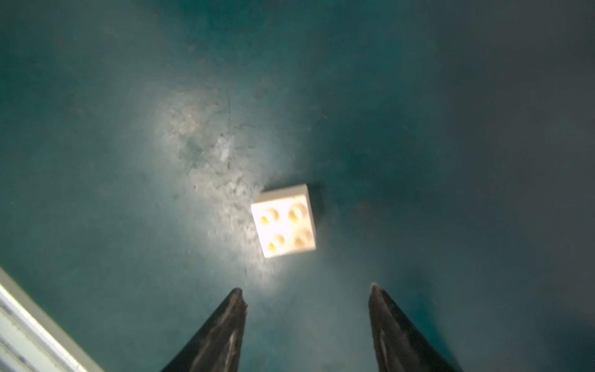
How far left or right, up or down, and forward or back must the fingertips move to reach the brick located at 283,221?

1.0 centimetres left, 1.4 centimetres up, 3.9 centimetres forward

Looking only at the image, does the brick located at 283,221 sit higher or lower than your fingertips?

higher

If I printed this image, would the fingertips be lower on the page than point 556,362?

no

